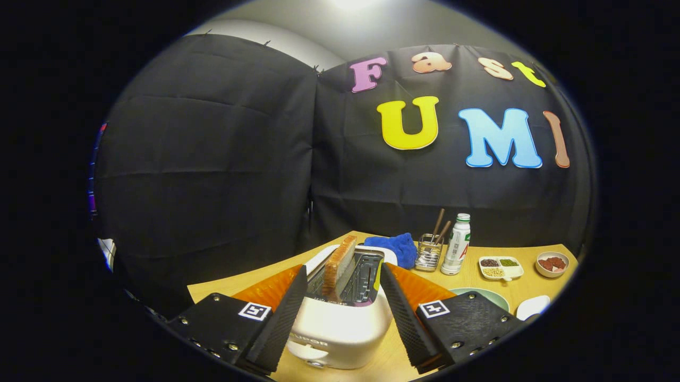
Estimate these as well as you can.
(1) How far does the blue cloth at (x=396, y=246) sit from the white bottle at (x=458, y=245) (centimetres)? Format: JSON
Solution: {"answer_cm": 19.6}
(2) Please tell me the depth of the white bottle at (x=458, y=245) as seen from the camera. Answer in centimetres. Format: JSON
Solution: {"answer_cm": 37.5}
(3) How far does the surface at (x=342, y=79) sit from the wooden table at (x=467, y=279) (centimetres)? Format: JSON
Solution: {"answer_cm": 134.9}
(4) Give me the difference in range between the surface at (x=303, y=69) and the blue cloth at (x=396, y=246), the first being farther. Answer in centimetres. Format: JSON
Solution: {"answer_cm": 34.7}
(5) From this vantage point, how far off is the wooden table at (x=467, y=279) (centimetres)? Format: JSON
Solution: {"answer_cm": 34.9}
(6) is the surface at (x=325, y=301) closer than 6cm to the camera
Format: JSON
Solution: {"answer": false}
